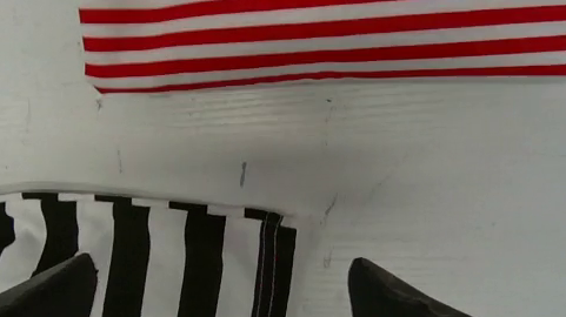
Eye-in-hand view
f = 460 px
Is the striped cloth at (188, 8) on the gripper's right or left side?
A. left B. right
A
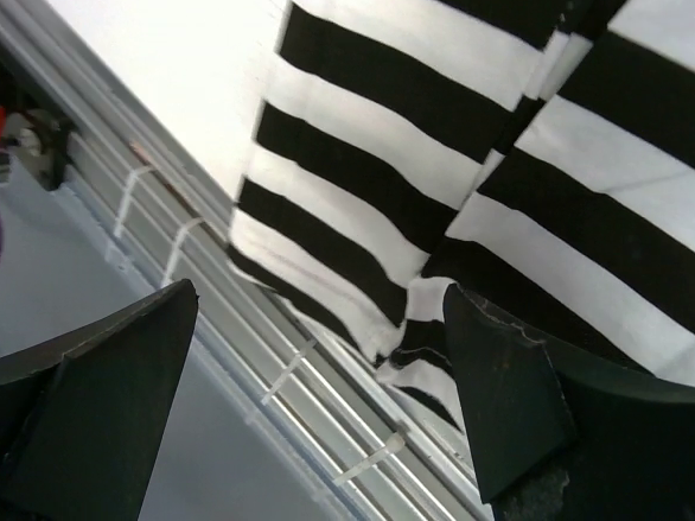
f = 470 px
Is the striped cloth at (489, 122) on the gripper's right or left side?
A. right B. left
A
